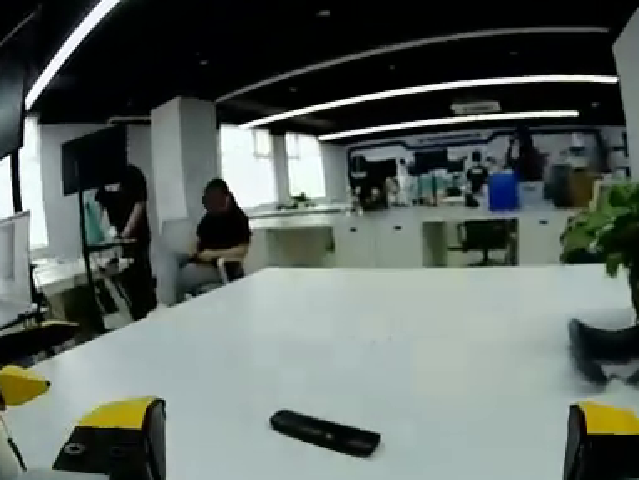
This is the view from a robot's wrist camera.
1. Tell me the distance from the viewpoint to point x=124, y=273.
Approximately 2115 millimetres
2. What distance separates point x=144, y=368 from the camera?
Approximately 608 millimetres
3. depth check: point x=477, y=385 vs point x=497, y=467, which is farther
Point x=477, y=385
4. Compute the depth difference, point x=136, y=141 minus point x=141, y=328.
Approximately 3012 millimetres
5. Point x=477, y=385 and point x=407, y=325: distance?
Approximately 272 millimetres
